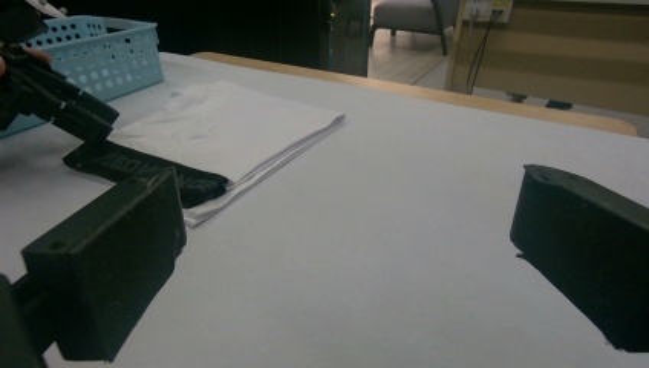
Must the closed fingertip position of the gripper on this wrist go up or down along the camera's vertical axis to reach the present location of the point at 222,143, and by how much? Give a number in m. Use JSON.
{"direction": "up", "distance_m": 0.049}

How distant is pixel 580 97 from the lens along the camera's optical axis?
1.30m

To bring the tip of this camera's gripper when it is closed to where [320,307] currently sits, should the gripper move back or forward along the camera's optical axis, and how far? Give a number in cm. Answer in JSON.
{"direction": "forward", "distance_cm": 7.8}

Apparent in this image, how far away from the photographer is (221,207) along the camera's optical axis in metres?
0.27

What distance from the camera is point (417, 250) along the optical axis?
0.733 ft

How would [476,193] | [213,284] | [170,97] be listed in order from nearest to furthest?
[213,284] → [476,193] → [170,97]

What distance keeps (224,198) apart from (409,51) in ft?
11.39

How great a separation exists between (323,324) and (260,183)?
149mm

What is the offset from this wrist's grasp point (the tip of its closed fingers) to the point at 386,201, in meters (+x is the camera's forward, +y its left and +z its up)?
(0.156, -0.041, -0.008)

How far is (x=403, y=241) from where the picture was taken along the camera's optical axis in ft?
0.76

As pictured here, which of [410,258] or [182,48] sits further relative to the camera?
[182,48]

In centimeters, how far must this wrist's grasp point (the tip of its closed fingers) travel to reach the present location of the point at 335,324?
9.9

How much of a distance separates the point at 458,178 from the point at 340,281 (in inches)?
5.98

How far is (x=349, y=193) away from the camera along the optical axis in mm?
279

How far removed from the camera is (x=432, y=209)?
259 mm

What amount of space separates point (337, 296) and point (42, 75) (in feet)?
1.12

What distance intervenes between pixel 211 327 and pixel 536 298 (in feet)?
0.60

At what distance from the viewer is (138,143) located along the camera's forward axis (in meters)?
0.34

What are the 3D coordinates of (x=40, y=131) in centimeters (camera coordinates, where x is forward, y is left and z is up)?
(39.3, 33.7, 6.3)

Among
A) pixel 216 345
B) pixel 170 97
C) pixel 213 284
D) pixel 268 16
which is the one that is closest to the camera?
pixel 216 345

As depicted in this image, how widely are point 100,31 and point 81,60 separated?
0.636 ft

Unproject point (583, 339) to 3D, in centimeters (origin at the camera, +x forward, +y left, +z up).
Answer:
(16.8, -13.2, -7.9)

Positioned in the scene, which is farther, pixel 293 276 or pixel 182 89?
pixel 182 89

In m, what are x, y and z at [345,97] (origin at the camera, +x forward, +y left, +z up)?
(0.462, -0.029, 0.120)

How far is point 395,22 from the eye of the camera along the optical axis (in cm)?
302.5

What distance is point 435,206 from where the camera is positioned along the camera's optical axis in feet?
0.86

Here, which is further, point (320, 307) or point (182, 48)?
point (182, 48)
